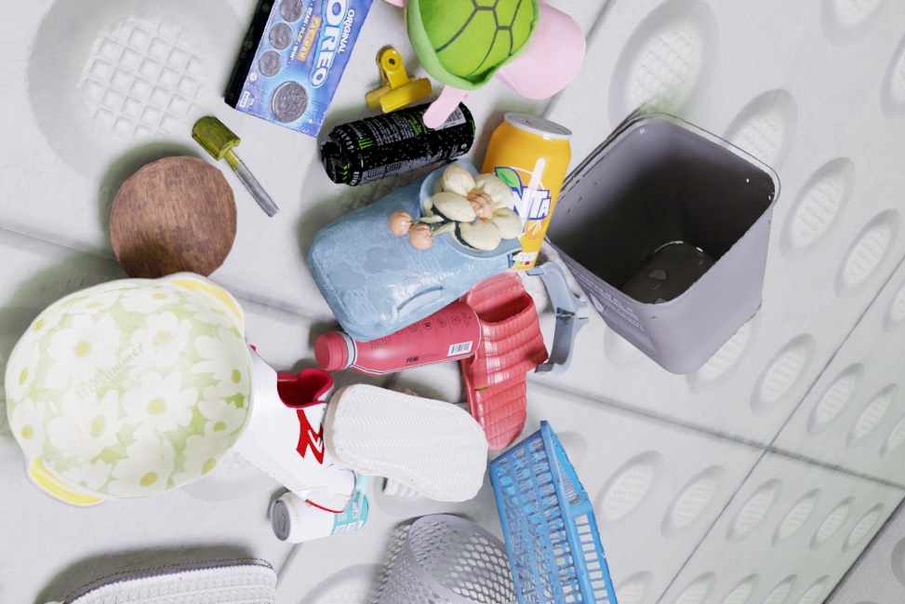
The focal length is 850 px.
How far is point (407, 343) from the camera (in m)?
0.831
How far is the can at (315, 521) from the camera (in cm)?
93.7
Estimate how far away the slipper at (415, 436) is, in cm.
90.3
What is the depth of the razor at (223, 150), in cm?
69.1
